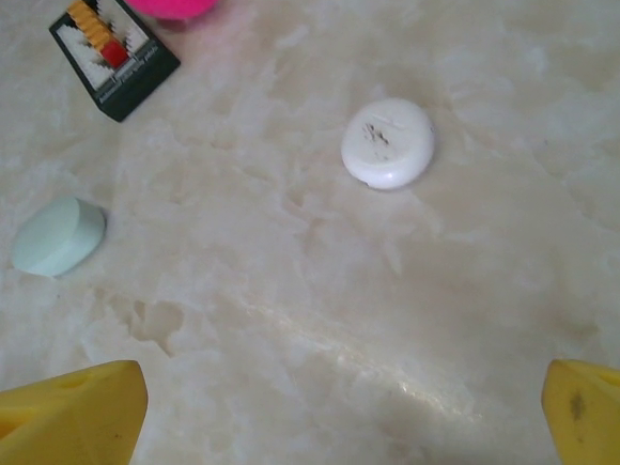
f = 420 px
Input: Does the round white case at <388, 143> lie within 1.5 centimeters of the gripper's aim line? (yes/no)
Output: no
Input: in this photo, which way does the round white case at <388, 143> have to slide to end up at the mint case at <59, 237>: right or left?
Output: left
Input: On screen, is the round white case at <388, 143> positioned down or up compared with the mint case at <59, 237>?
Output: up
